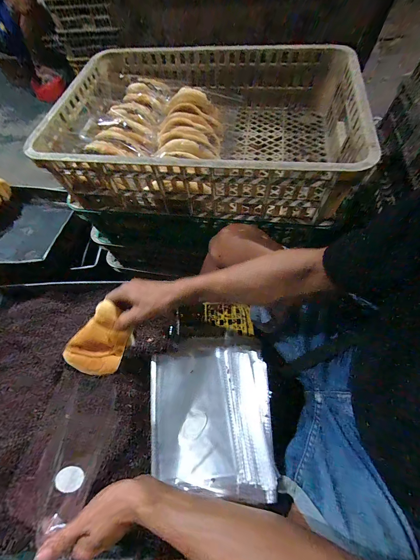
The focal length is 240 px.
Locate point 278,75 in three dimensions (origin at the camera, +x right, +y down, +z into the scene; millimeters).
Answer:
(176, -521, 611)

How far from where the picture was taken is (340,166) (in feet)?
1.152

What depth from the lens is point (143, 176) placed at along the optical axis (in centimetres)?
43.4

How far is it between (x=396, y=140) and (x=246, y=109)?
430mm

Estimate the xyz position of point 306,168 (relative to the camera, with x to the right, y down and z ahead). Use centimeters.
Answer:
(14.6, -16.7, 36.1)

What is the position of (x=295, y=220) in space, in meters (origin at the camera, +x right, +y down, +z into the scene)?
(0.168, -0.117, 0.473)

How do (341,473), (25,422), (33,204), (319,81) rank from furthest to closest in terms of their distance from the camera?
(33,204), (319,81), (25,422), (341,473)

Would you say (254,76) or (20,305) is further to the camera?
(254,76)

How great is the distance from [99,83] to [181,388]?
73.9 centimetres

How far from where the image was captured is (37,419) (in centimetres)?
43.7

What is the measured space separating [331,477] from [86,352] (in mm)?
421

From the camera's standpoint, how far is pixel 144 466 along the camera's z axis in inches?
14.83

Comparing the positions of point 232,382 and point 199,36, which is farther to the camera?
point 199,36

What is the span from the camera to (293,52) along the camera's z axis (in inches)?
20.12

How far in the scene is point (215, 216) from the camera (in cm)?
50.1

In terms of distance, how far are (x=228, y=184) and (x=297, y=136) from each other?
12.39 inches

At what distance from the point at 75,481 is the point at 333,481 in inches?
14.06

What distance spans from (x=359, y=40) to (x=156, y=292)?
676mm

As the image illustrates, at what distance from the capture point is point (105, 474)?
35.7 cm

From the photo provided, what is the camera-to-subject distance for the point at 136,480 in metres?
0.316

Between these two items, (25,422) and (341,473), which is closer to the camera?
(341,473)

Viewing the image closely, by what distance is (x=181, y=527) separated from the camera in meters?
0.268

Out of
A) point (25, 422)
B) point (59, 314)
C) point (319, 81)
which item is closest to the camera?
point (25, 422)
